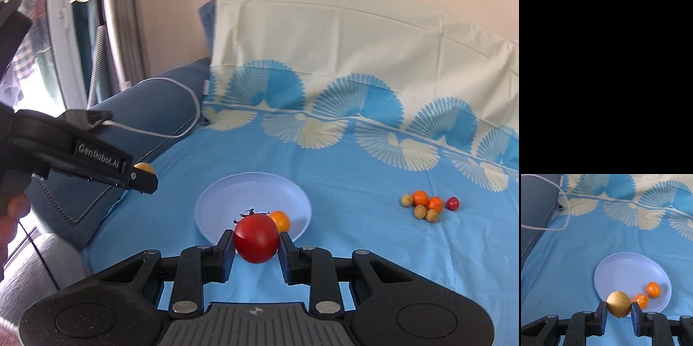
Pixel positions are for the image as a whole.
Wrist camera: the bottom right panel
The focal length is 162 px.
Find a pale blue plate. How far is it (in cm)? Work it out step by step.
Location: (624, 270)
Opposite edges: (594, 270), (672, 290)
Size in the image = √((672 - 594)² + (290 - 270)²) = 81 px
Actual size ≈ 19.8 cm
Depth = focal length × actual size / size in the image = 162 × 19.8 / 81 = 39.6 cm
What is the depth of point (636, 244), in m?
0.508
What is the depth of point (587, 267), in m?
0.413
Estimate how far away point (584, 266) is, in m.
0.411
